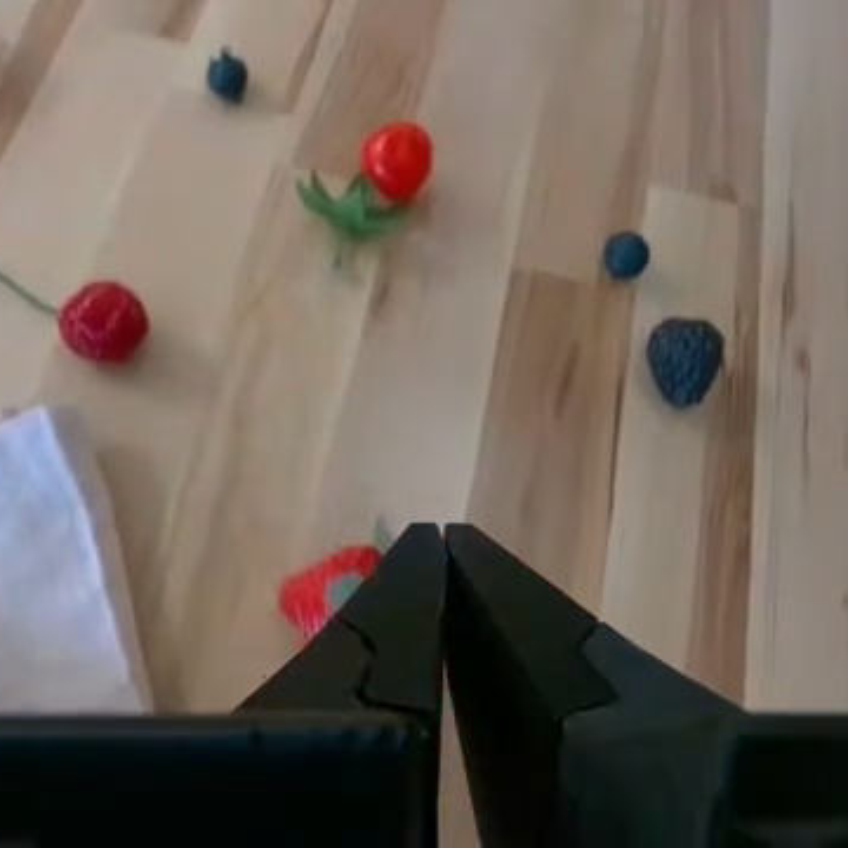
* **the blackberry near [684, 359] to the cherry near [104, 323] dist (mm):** 175
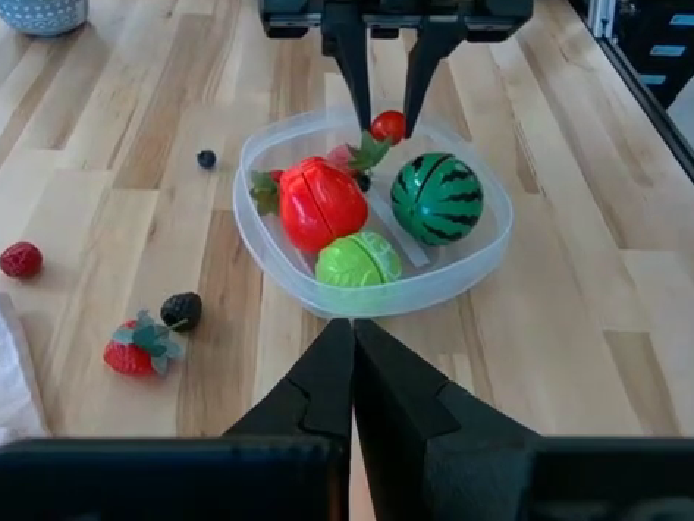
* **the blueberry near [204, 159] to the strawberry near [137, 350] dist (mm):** 182
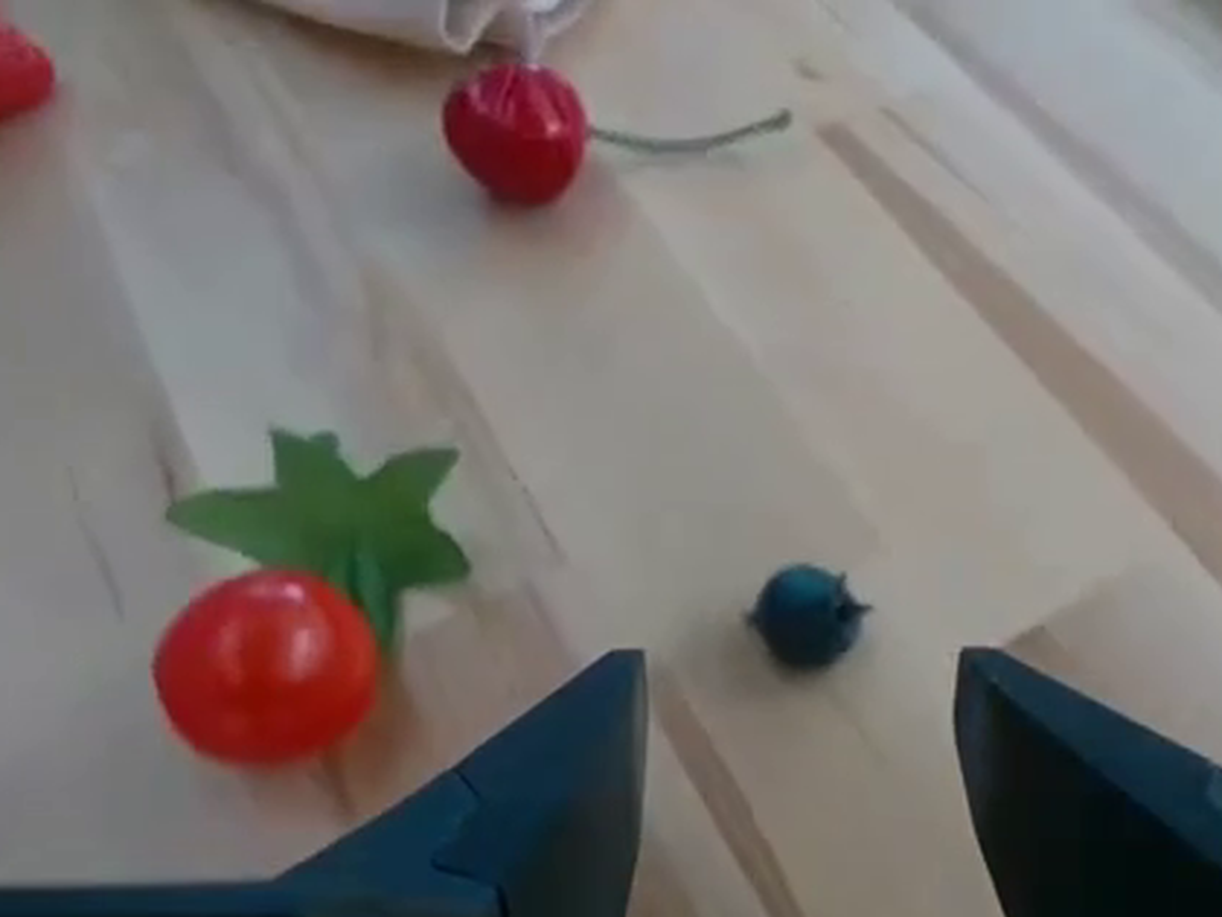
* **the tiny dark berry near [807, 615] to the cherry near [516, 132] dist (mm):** 102
